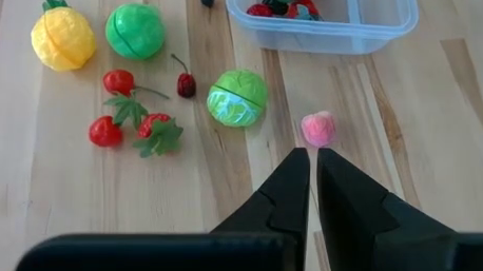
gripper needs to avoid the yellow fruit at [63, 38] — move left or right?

right

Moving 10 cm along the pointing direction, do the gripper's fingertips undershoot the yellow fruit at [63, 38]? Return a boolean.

True

